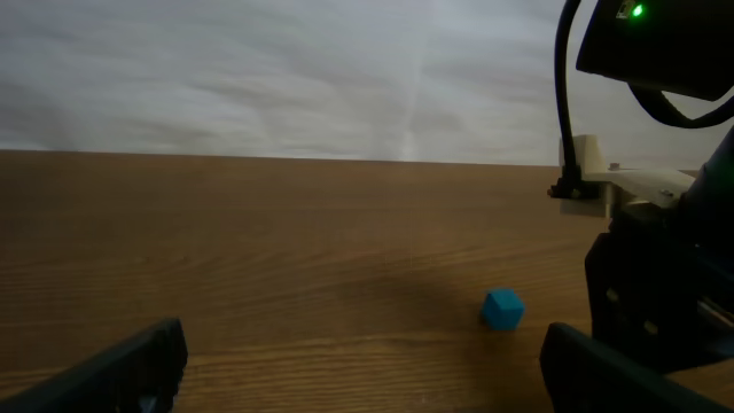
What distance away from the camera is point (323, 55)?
1.852 ft

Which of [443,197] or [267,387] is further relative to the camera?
[443,197]

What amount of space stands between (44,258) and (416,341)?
363 millimetres

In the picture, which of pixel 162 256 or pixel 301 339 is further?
pixel 162 256

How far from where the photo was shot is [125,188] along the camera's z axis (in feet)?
1.586

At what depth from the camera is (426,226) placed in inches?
19.57

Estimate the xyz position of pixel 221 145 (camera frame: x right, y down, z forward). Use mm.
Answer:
(-225, -101, 603)

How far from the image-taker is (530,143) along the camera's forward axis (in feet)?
2.391

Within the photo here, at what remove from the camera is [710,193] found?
0.173m

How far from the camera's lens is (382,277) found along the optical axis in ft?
1.304

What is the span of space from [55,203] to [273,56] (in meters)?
0.339

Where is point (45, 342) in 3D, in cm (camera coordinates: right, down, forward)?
(-23.9, 10.3, 28.0)

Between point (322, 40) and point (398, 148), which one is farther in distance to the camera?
point (398, 148)

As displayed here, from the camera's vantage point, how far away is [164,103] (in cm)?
55.3

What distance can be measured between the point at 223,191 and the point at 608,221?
1.933 ft

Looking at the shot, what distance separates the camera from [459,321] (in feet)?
1.161

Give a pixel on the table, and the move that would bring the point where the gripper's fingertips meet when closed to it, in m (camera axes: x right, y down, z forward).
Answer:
(229, 252), offset (-0.141, 0.013, 0.303)

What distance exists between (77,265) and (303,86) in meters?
0.382
